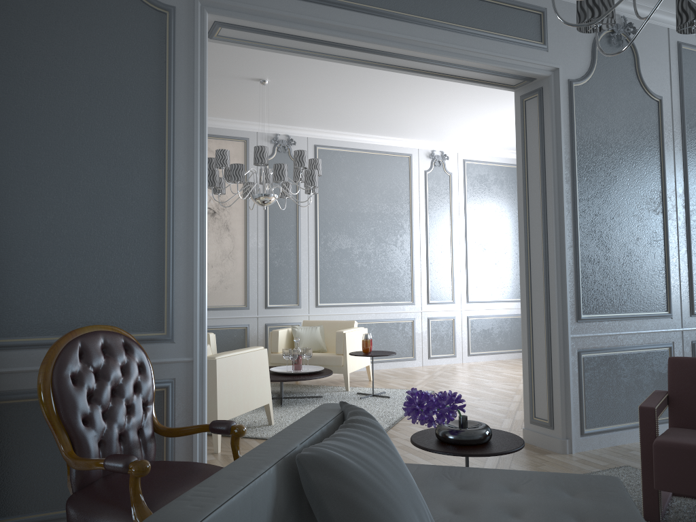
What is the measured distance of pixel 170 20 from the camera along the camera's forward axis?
2587 millimetres

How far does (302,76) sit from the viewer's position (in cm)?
509

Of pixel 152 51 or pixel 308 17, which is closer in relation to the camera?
pixel 152 51

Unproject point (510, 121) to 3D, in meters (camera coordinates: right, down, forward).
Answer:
(1.76, -1.41, 6.56)

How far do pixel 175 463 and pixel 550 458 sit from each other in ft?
6.98

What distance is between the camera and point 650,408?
2.41 m

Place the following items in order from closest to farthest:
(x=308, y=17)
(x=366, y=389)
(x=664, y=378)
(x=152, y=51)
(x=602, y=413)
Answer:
(x=152, y=51) < (x=308, y=17) < (x=602, y=413) < (x=664, y=378) < (x=366, y=389)

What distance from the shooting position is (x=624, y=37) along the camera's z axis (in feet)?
12.5

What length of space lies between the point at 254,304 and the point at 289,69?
102 inches

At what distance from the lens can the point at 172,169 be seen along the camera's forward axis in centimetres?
256

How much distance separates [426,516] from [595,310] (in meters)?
2.70

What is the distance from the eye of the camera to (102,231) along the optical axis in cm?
243

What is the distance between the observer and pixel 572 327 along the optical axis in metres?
3.49

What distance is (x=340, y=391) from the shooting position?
5.53m

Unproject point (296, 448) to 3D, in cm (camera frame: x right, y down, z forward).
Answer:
(-9, 35, 108)

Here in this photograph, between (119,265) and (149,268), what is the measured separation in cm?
12

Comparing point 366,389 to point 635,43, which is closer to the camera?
point 635,43

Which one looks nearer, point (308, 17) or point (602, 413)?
point (308, 17)

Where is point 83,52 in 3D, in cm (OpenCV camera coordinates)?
(-107, -80, 244)

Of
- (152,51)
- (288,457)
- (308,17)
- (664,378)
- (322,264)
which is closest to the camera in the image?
(288,457)

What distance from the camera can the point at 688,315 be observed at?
3.93 metres

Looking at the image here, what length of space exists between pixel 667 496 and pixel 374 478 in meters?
2.17

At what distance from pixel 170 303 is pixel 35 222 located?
604 mm
